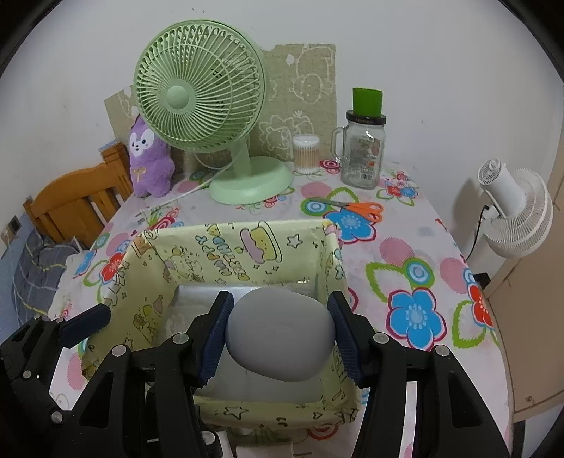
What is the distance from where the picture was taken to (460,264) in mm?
236

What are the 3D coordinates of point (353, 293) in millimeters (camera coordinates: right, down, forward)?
(83, 59, 233)

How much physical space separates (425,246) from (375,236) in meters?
0.082

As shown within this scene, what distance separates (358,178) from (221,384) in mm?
376

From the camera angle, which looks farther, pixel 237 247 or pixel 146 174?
pixel 146 174

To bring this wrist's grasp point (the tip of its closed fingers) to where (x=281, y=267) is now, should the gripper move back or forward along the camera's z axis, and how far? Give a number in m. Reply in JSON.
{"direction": "forward", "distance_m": 0.081}

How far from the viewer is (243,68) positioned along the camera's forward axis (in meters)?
0.195

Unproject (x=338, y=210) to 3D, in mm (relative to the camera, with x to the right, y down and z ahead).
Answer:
(94, -49, 341)

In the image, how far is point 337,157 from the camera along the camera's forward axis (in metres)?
0.477

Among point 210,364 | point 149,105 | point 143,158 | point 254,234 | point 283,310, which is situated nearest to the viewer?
point 210,364

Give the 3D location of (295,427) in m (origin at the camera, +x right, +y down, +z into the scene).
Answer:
(0.008, 0.091, 0.076)

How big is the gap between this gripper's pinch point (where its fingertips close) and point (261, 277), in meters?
0.095

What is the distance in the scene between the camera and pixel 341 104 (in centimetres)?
39.7

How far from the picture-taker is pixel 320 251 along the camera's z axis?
191mm

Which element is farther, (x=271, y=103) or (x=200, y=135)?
(x=271, y=103)

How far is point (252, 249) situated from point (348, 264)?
13.1 centimetres

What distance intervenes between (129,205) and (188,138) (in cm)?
30.7

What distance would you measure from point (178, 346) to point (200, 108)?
0.885 feet

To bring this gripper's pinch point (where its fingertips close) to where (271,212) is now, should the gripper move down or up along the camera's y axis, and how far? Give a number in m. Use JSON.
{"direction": "up", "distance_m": 0.084}

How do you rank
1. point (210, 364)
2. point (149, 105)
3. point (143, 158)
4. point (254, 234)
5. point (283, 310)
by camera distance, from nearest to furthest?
point (210, 364) < point (283, 310) < point (254, 234) < point (149, 105) < point (143, 158)

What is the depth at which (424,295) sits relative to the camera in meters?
0.216

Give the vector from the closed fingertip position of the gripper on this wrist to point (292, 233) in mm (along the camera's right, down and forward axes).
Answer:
(9, -44, 56)

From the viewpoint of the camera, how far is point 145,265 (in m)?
0.192

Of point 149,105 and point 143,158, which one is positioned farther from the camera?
point 143,158

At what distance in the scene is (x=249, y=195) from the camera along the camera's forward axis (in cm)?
37.6

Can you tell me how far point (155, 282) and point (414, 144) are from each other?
606 mm

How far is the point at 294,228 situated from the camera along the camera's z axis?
18.3 centimetres
